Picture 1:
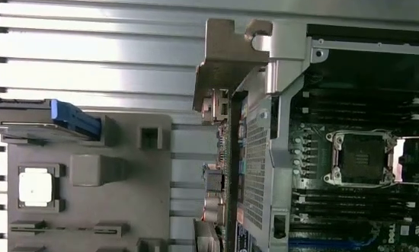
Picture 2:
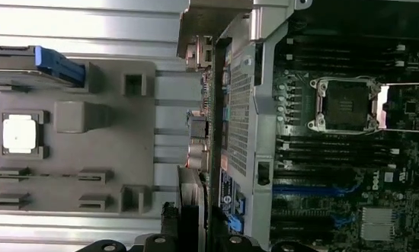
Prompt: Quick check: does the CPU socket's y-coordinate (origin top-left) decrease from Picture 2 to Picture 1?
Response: No.

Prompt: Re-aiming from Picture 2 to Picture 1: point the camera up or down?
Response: Up.

